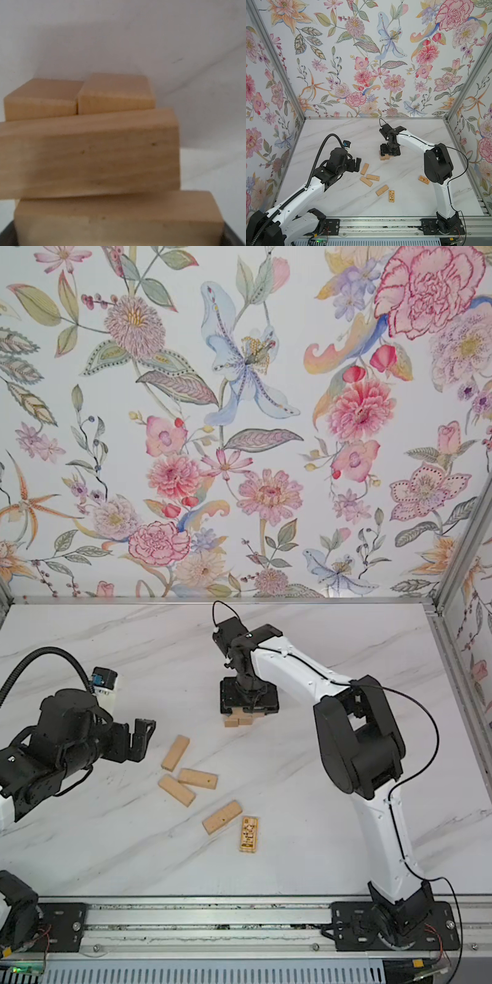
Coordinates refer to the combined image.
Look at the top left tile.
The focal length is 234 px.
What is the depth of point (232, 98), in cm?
11.5
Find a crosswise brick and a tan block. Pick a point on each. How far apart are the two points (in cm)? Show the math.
Crosswise brick: pixel (78, 156), depth ~ 7.9 cm
Tan block: pixel (118, 228), depth ~ 8.4 cm
Offset across the image ~ 2.9 cm
Depth offset = 8.4 - 7.9 = 0.5 cm
Distance = sqrt(offset across the image**2 + depth offset**2) = sqrt(2.9**2 + 0.5**2) = 2.9 cm
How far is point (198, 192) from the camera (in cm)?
9.3
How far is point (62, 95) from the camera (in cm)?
9.5
